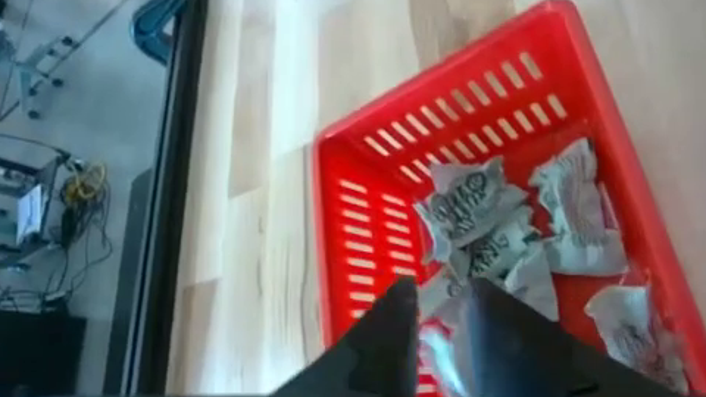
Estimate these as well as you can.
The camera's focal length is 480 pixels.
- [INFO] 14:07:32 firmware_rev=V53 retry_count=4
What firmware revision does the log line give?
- V53
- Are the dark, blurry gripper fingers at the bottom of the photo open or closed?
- The gripper looks open, with a gap between its two dark fingers.
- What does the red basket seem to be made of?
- Plastic
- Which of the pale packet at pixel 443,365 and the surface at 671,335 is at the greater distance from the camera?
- The pale packet at pixel 443,365, I'd say.
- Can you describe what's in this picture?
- A red slotted basket holding several small wrapped packets sits on a light wooden surface, with dark gripper fingers in front and cables and equipment on the floor to the left.
